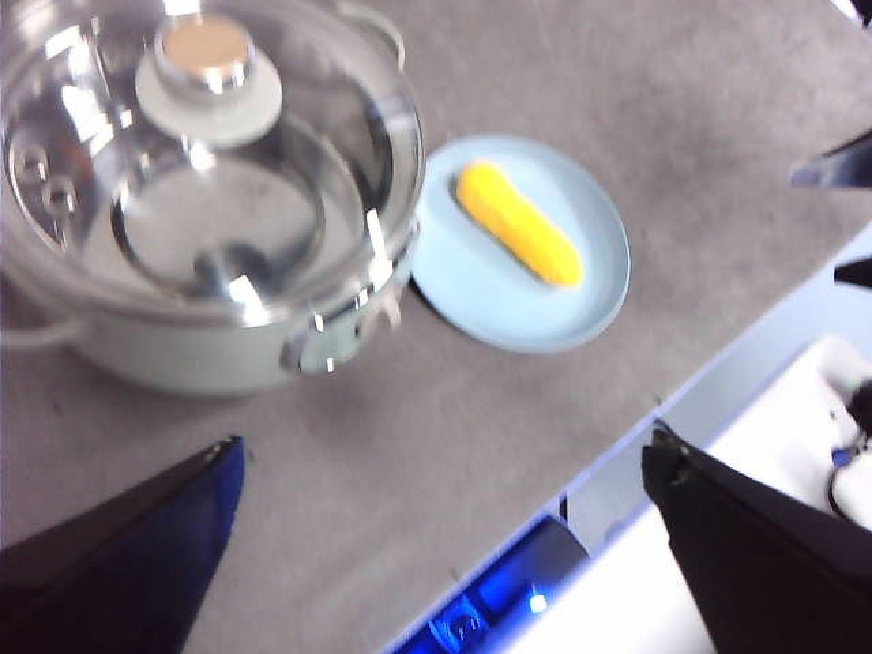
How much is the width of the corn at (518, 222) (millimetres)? ~41 mm
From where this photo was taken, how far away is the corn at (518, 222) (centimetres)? ~50.5 cm
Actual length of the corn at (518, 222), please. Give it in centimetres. ~13.7 cm
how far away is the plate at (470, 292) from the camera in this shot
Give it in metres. ~0.498 m
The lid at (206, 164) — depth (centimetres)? ~44.6 cm
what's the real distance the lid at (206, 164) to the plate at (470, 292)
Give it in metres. ~0.218 m
